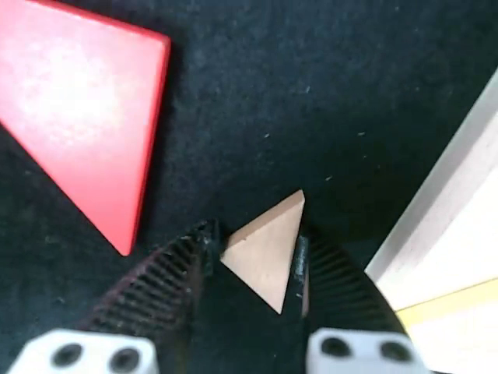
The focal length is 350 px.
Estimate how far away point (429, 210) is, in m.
0.113
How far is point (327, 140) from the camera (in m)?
0.104
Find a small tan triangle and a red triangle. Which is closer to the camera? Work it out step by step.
Small tan triangle: at (264, 253), depth ≈ 11.9 cm
Red triangle: at (77, 100), depth ≈ 9.3 cm
Comparison: 9.3 < 11.9
Closer to the camera: red triangle
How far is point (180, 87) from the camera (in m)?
0.097
